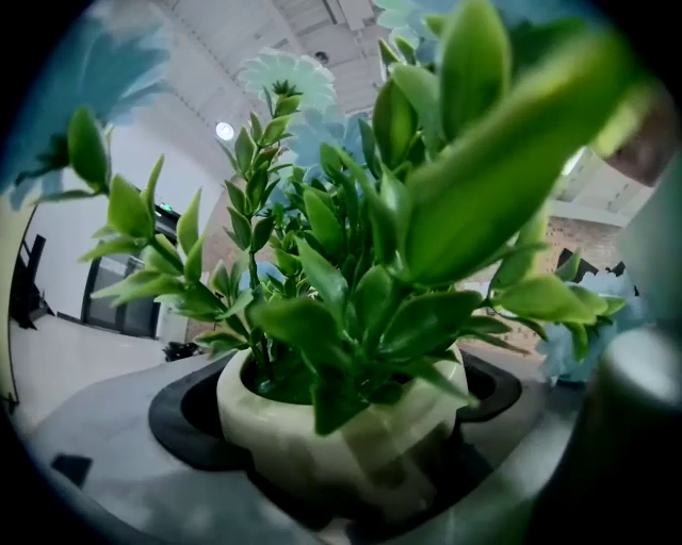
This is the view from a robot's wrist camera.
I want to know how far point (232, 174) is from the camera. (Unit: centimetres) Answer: It's about 474.6 centimetres away.
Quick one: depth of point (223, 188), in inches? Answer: Estimated at 178.0 inches.
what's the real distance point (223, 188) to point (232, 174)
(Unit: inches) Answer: Around 30.0 inches, point to point.
